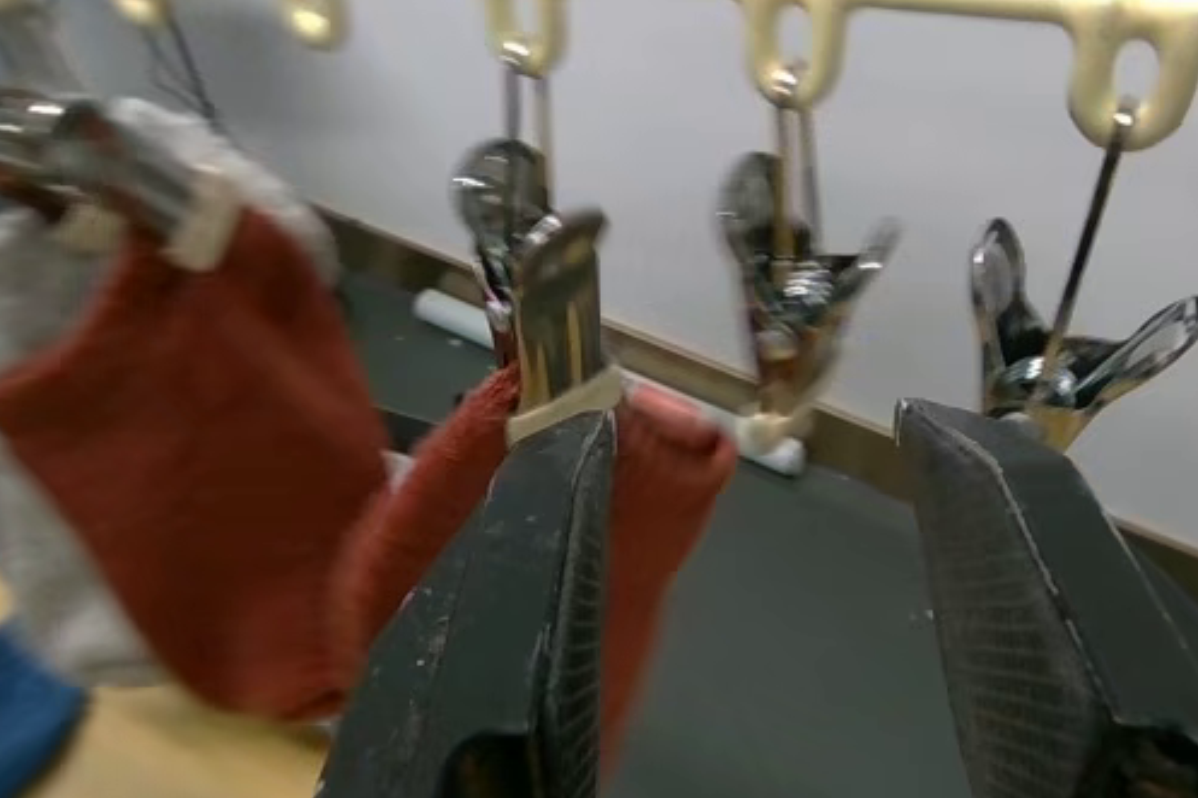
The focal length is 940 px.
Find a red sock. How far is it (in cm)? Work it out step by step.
Pixel: (198, 425)
Edges: (101, 569), (362, 380)
Size in pixels = √((362 − 101)² + (569 − 380)²) = 322 px
True size ≈ 7.6 cm
Depth = focal length × true size / size in pixels = 940 × 7.6 / 322 = 22.2 cm
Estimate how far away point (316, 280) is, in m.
0.230
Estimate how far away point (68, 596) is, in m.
0.248
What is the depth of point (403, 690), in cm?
6.3
